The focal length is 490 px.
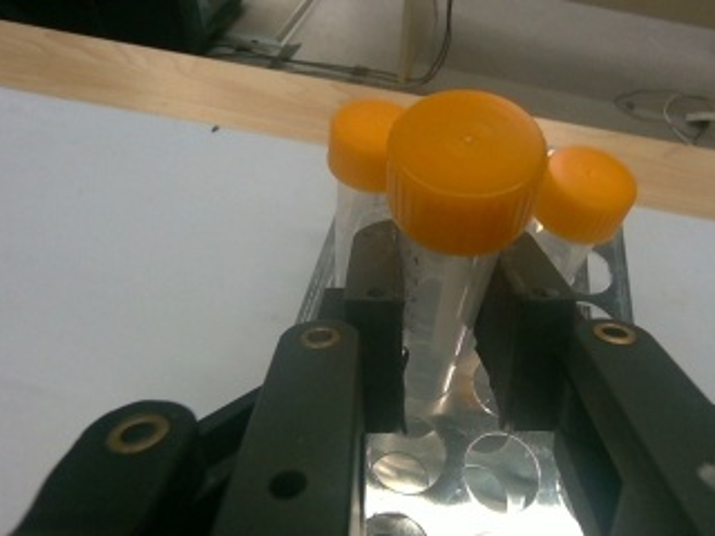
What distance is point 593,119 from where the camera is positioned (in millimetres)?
1476

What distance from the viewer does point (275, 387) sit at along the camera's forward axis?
63 mm

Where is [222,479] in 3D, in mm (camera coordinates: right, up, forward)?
(-17, -28, 65)

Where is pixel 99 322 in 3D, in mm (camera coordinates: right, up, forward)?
(-114, -24, 227)

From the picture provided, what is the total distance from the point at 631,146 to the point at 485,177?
0.342 metres

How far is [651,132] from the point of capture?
1442mm

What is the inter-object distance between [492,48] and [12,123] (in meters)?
1.720

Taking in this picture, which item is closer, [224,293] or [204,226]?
[224,293]

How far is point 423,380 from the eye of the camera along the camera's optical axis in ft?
0.341

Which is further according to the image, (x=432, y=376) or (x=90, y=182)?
(x=90, y=182)

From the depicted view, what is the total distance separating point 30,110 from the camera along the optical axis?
317 mm

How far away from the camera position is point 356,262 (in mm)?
85

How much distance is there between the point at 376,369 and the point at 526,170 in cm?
3.8

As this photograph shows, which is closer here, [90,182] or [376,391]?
[376,391]

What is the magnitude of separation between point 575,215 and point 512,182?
4.3cm

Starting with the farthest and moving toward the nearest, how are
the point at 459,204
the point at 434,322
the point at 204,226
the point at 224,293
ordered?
1. the point at 204,226
2. the point at 224,293
3. the point at 434,322
4. the point at 459,204

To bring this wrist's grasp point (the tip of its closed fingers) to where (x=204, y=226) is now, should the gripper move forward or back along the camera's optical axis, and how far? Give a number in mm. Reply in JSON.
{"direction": "forward", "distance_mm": 150}

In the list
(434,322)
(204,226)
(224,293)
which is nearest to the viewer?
(434,322)

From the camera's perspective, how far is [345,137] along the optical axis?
103mm

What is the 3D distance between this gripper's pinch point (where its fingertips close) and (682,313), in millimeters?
189

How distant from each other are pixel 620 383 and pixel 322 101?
339 mm

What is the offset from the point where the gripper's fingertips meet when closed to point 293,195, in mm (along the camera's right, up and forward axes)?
(-54, 47, 164)

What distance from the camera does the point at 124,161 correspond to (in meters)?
0.290

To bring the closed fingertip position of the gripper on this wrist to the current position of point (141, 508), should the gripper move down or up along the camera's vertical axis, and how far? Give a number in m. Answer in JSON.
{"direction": "down", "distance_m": 0.017}

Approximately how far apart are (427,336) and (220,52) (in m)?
1.733

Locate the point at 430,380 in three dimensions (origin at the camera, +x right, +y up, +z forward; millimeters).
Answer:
(16, -24, 104)

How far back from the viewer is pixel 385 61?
1.629 metres
